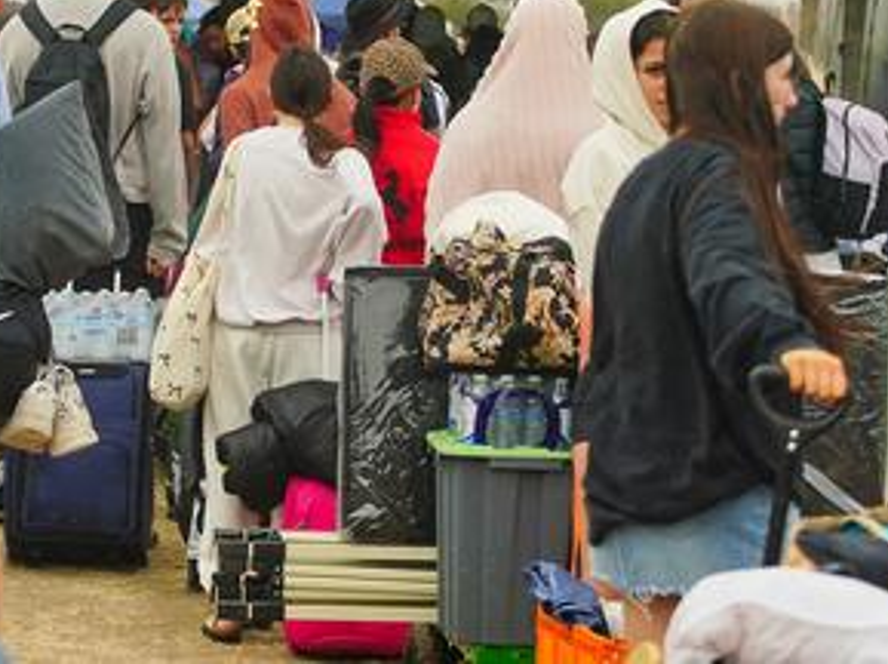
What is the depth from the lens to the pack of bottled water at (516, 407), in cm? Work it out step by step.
Edges: (446, 411), (570, 414)
True size parallel to the image plane ≈ 35.2 cm
Size in pixels = sqrt((570 - 446)^2 + (414 - 411)^2) = 124 px
Focal length ≈ 4890 px
Distance from the camera = focal length * true size / size in pixels = 4890 * 35.2 / 124 = 1388.1 cm
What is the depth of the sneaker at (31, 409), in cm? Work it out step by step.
Edges: (55, 366), (7, 449)
True size parallel to the image plane ≈ 27.6 cm
Size in pixels = sqrt((55 - 7)^2 + (449 - 366)^2) = 96 px
Distance from the camera = focal length * true size / size in pixels = 4890 * 27.6 / 96 = 1405.9 cm
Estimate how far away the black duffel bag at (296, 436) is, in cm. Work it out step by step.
Edges: (306, 379), (306, 477)
True size parallel to the image plane ≈ 32.0 cm
Size in pixels = 477 - 379 = 98 px
Distance from the camera = focal length * true size / size in pixels = 4890 * 32.0 / 98 = 1596.7 cm
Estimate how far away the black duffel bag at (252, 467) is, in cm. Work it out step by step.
Edges: (255, 420), (255, 512)
True size parallel to the image plane ≈ 30.6 cm
Size in pixels = 512 - 420 = 92 px
Distance from the camera = focal length * true size / size in pixels = 4890 * 30.6 / 92 = 1626.5 cm
